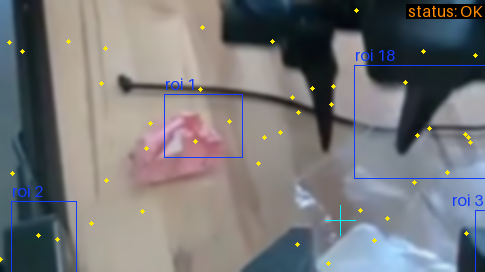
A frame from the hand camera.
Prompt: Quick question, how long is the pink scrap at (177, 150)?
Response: 0.057 metres.

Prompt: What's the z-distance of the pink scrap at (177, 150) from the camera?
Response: 0.403 metres.

